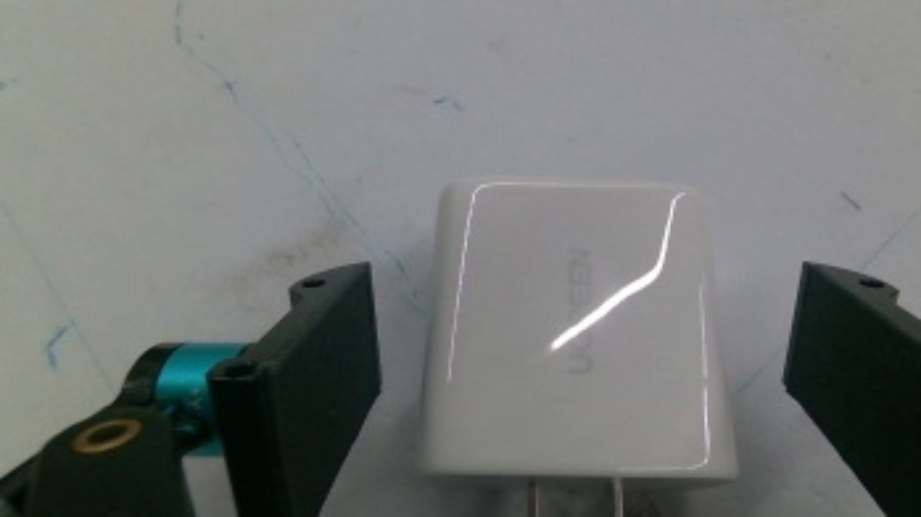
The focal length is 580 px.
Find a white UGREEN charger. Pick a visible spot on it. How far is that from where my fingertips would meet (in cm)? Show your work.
Where the fingertips would meet: at (582, 330), depth ≈ 11.4 cm
White UGREEN charger: at (573, 378), depth ≈ 8.7 cm
Ahead = object depth − fingertip depth = 8.7 − 11.4 = -2.7 cm
Right of the fingertips ≈ -0.3 cm
Down from the fingertips ≈ 0.6 cm
Distance = √(ahead² + right² + down²) = √((-2.7)² + (-0.3)² + 0.6²) = 2.8 cm
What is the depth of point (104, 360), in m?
0.11
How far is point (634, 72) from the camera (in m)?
0.14
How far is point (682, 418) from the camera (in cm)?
8.6
